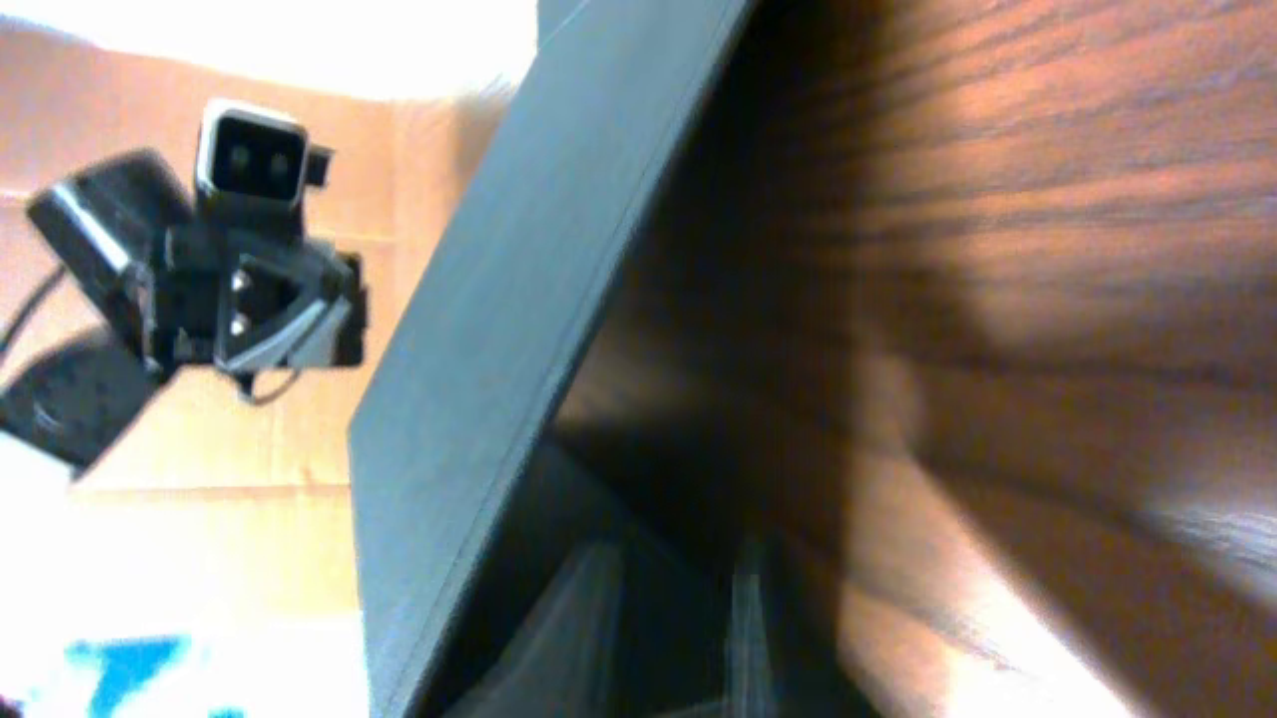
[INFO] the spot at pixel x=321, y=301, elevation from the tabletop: 8.8 centimetres
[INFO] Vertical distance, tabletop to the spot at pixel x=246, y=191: 12.2 centimetres
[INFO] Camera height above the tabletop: 8.3 centimetres
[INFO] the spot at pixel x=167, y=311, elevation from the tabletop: 15.6 centimetres
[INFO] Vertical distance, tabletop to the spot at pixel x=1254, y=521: 0.0 centimetres
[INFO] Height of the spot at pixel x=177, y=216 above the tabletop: 16.2 centimetres
